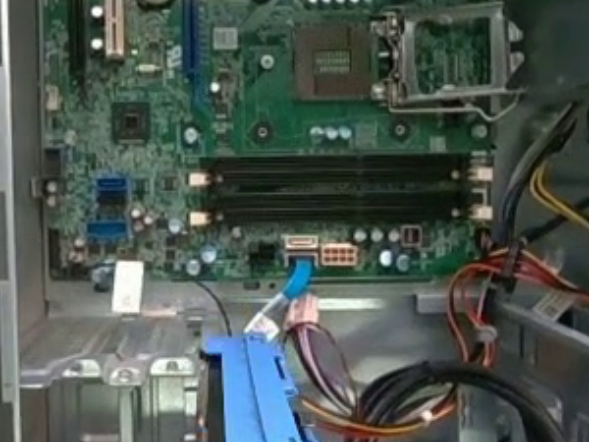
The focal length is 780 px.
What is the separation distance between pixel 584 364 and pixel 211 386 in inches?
7.62

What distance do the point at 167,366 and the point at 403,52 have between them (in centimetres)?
22.4

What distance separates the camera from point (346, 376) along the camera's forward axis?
0.45 metres

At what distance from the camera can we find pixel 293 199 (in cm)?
42.5

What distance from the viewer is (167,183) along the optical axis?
16.57 inches

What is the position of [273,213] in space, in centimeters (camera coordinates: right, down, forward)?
(-1.2, -0.4, 42.5)

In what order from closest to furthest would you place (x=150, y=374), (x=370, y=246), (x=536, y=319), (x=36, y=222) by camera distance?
(x=150, y=374), (x=536, y=319), (x=36, y=222), (x=370, y=246)

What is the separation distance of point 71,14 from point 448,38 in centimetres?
20.5

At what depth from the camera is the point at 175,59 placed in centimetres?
41.9

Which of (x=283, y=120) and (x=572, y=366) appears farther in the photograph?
(x=283, y=120)

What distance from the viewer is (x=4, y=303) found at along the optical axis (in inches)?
10.61

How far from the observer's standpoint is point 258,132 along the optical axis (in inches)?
16.75

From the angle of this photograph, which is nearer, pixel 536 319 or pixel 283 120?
pixel 536 319

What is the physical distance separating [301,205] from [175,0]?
0.13m

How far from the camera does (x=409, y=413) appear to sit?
1.323 ft

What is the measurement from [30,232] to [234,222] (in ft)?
0.36

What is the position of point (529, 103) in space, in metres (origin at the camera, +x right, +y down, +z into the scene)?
(0.123, -0.063, 0.425)

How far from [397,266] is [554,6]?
0.15 metres

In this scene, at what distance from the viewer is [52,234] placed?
1.357 ft

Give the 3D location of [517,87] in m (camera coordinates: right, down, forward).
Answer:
(0.114, -0.069, 0.414)

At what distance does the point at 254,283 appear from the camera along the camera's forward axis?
0.44m

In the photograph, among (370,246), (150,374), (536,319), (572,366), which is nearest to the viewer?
(150,374)
